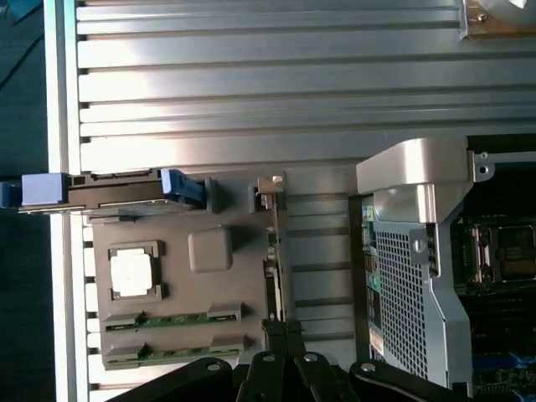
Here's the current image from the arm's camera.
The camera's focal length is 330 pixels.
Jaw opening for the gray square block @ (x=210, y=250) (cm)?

~3.0 cm

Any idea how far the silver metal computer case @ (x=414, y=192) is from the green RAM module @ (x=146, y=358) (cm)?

~30.8 cm

